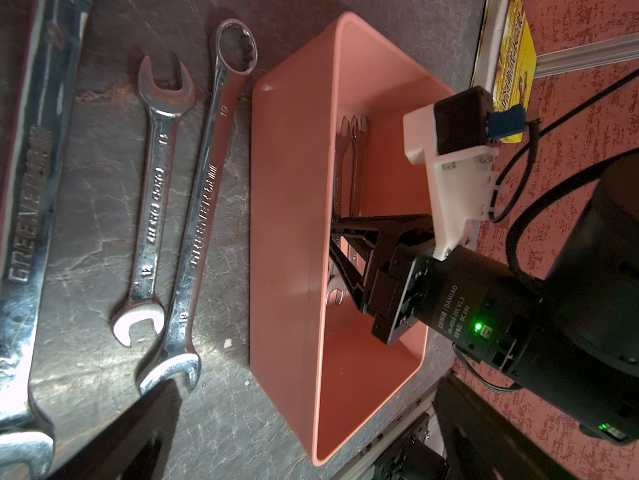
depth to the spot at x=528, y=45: 55 centimetres
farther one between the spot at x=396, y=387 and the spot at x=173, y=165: The spot at x=396, y=387
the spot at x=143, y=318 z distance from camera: 15 centimetres
